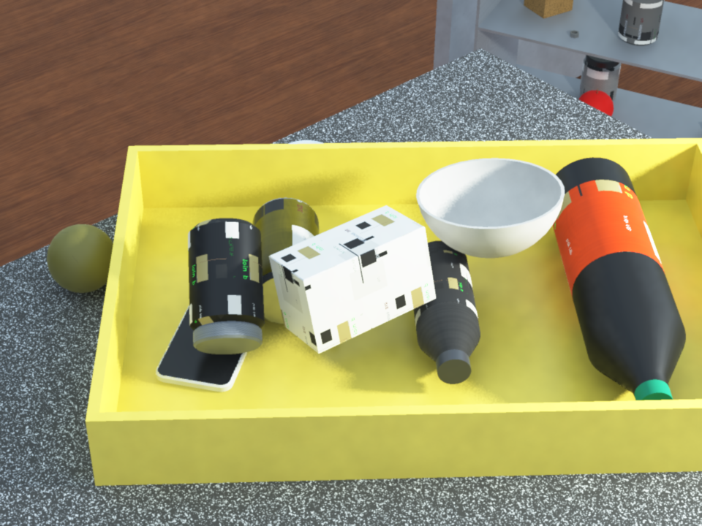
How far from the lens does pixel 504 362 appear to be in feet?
4.076

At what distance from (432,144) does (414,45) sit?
2149 mm

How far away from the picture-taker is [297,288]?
1.160 metres

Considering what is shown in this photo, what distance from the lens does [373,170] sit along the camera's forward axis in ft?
4.624

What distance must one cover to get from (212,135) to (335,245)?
79.03 inches

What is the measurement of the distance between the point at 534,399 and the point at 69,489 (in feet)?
1.352

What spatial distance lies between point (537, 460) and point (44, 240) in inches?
74.39

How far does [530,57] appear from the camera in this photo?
125.92 inches

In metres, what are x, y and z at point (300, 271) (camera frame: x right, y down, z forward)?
(-0.044, 0.007, 1.157)

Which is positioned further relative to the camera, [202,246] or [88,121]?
[88,121]

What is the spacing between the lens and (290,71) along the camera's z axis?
3387 millimetres

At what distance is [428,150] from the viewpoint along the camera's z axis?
1.396 metres

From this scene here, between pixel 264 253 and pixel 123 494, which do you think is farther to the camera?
pixel 264 253

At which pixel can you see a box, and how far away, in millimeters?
(353, 277), 1169 millimeters

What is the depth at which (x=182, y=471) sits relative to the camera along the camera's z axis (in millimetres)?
1115

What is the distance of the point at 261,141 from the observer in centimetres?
313.4

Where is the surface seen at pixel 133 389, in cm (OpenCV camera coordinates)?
(-19.5, 11.4, 120.8)

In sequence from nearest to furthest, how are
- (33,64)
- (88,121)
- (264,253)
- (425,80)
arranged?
(264,253) → (425,80) → (88,121) → (33,64)
